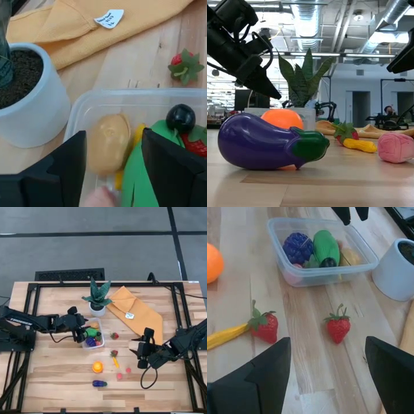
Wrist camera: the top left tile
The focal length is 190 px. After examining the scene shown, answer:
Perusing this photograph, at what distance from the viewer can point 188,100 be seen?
0.546 ft

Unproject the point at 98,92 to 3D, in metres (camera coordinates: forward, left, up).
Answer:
(0.179, 0.005, 0.011)

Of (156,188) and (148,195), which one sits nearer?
(156,188)

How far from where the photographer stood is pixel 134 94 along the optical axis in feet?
0.563

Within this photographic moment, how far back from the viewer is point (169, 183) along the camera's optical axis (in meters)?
0.073

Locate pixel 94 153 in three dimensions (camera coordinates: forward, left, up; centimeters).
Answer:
(16.2, 0.9, -4.4)

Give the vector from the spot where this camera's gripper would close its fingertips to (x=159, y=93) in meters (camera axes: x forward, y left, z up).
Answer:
(0.059, -0.044, 0.029)

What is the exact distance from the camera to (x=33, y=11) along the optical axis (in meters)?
0.356

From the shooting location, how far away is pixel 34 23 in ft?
1.093

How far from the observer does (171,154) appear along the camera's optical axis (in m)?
0.073

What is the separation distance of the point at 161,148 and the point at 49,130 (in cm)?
14.8

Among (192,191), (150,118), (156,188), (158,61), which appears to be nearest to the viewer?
(192,191)

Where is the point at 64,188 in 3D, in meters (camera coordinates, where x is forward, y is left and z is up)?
(0.061, 0.013, -0.028)

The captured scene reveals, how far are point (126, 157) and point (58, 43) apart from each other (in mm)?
205

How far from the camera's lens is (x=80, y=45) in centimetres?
28.3

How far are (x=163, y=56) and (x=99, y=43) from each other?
0.312ft

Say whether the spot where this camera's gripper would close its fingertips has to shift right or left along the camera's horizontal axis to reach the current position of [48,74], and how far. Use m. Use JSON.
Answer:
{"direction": "left", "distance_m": 0.056}

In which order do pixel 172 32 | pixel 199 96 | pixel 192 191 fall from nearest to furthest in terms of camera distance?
pixel 192 191, pixel 199 96, pixel 172 32

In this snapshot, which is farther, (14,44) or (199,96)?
(14,44)

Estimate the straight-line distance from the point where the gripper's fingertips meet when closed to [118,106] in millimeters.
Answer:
75

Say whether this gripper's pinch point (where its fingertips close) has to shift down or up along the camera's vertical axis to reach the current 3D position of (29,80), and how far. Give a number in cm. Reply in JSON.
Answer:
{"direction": "up", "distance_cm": 4.2}

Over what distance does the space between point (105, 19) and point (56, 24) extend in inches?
3.27

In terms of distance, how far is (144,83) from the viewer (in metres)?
0.243

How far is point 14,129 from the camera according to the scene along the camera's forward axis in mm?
174

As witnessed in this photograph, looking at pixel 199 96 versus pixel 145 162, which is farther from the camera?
pixel 199 96

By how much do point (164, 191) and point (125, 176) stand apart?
0.069 meters

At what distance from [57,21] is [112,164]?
259 mm
